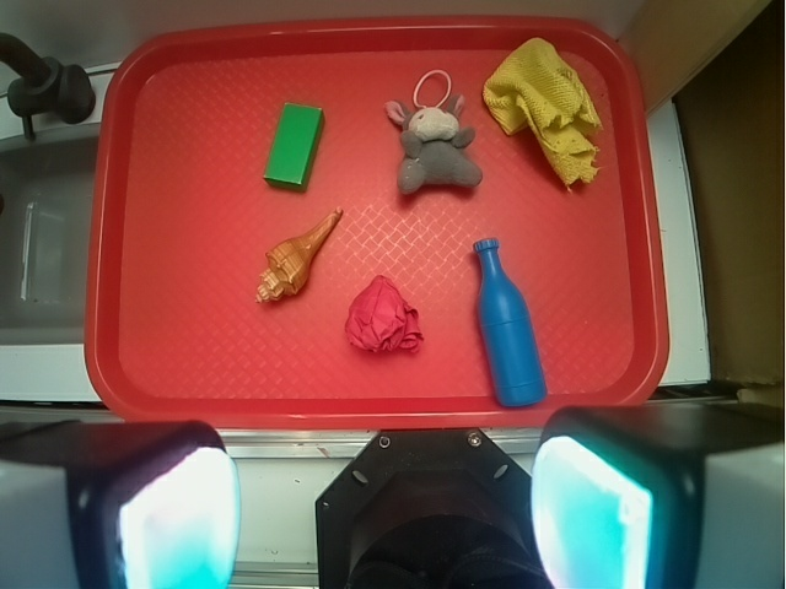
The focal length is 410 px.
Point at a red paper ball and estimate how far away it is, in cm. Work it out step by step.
Position in the image: (385, 315)
Edges: (384, 276), (384, 352)
Size in the image = 352 − 276 = 76 px
Physical size ≈ 5.3 cm
Depth = focal length × physical size / size in the image = 410 × 5.3 / 76 = 28.6 cm
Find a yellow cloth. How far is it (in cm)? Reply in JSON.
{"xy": [545, 104], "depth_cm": 27.1}
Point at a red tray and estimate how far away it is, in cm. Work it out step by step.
Position in the image: (369, 399)
Edges: (93, 226), (656, 220)
Size in the image = √((656 − 93)² + (226 − 220)²) = 563 px
Physical size ≈ 42.0 cm
Depth = focal length × physical size / size in the image = 410 × 42.0 / 563 = 30.6 cm
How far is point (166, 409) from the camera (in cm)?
29.1
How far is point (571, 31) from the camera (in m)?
0.290
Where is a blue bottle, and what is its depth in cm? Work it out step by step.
Position in the image: (507, 328)
Edges: (486, 240), (524, 405)
Size in the image = √((524 − 486)² + (405 − 240)²) = 169 px
Physical size ≈ 11.3 cm
Depth = focal length × physical size / size in the image = 410 × 11.3 / 169 = 27.4 cm
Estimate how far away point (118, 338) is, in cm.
30.6
